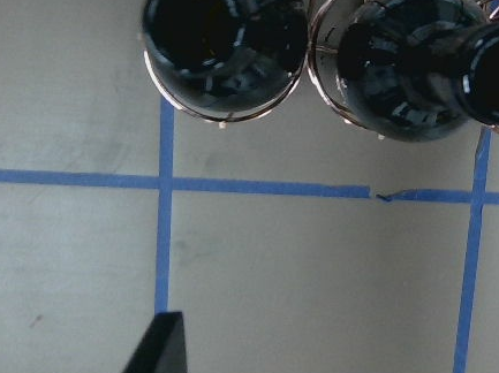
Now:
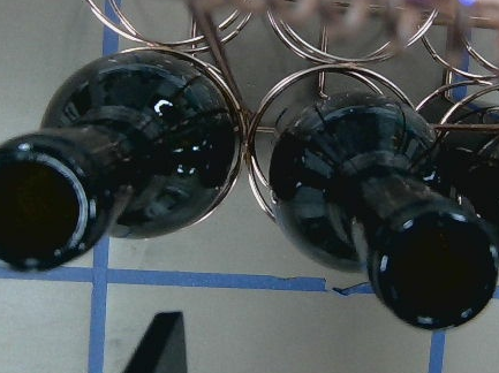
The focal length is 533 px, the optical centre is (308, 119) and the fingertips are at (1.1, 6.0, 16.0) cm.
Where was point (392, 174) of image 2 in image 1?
[456, 31]
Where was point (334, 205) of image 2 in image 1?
[404, 76]
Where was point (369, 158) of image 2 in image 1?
[432, 27]
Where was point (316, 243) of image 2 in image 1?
[384, 116]
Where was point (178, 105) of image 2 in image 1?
out of view
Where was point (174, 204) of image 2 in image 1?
[254, 82]
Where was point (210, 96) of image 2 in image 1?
out of view
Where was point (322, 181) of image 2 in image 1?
[389, 57]
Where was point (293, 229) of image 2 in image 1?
[362, 105]
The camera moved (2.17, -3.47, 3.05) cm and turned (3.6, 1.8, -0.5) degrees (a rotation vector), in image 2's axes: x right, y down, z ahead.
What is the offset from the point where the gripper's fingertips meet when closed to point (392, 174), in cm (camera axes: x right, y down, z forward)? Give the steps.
In image 1: (456, 31)
Lens distortion: small
Without the rotation = (456, 31) rotated by (-3.6, -1.8, 0.5) degrees = (438, 67)
Parallax in y = 67 - 174 = -107 px
Pixels from centre = 67 - 119 = -52 px
Depth = (focal length × move down - pixels from centre × move ahead) / parallax = (533 × (-3.47) - (-52) × 3.05) / (-107) = (-1849.51 - (-158.6)) / (-107) = -1690.91 / (-107) = 15.8 cm
Right of the camera = (x - centre x) × depth / focal length = (392 - 308) × 15.8 / 533 = 2.5 cm
Down from the camera = (y - centre y) × depth / focal length = (174 - 119) × 15.8 / 533 = 1.6 cm
From the fingertips = (right, down, depth) - fingertips = (2.5, 1.6, 15.8) - (1.1, 6.0, 16.0) = (1.4, -4.4, -0.2) cm
Would the fingertips close on that exact spot? no
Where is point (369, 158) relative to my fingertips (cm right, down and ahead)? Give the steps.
In image 1: (432, 27)
Lens distortion: small
Without the rotation = (432, 27) rotated by (-3.6, -1.8, 0.5) degrees = (414, 63)
Parallax in y = 63 - 158 = -95 px
Pixels from centre = 63 - 119 = -56 px
Depth = (focal length × move down - pixels from centre × move ahead) / parallax = (533 × (-3.47) - (-56) × 3.05) / (-95) = (-1849.51 - (-170.8)) / (-95) = -1678.71 / (-95) = 17.7 cm
Right of the camera = (x - centre x) × depth / focal length = (369 - 308) × 17.7 / 533 = 2.0 cm
Down from the camera = (y - centre y) × depth / focal length = (158 - 119) × 17.7 / 533 = 1.3 cm
From the fingertips = (right, down, depth) - fingertips = (2.0, 1.3, 17.7) - (1.1, 6.0, 16.0) = (0.9, -4.7, 1.7) cm
Would the fingertips close on that exact spot? no
